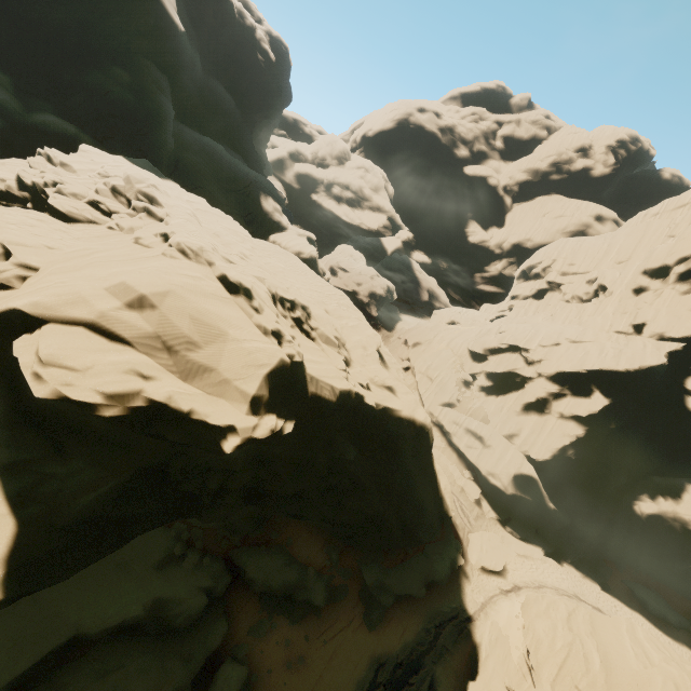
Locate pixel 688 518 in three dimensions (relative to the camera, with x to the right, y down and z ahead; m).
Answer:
(27.78, 14.04, 28.00)

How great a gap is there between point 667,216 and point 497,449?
159 feet

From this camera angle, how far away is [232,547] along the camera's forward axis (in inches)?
787

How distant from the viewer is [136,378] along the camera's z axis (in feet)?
30.4

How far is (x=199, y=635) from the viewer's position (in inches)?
678

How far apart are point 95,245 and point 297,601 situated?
67.9ft

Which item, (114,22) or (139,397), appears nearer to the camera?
(139,397)

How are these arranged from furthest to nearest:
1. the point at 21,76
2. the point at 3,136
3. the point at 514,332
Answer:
the point at 514,332, the point at 21,76, the point at 3,136

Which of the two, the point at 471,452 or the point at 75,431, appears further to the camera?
the point at 471,452

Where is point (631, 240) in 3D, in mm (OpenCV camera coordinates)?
(41767, -15396, 50531)

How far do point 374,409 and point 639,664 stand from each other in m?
18.2

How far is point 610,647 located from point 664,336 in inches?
1162

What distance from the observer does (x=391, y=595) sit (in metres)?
21.5

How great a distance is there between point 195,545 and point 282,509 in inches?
251

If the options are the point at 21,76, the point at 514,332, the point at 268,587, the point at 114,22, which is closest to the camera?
the point at 268,587

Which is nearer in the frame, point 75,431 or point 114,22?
point 75,431

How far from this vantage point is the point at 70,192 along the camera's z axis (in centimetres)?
1698

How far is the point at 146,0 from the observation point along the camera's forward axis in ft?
103

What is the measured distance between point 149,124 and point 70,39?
783 centimetres

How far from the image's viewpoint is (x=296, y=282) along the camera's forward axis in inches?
982

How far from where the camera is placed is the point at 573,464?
32.8 m

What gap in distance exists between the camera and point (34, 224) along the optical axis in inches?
540

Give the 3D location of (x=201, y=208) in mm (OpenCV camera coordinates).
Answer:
(-11003, -10426, 26375)
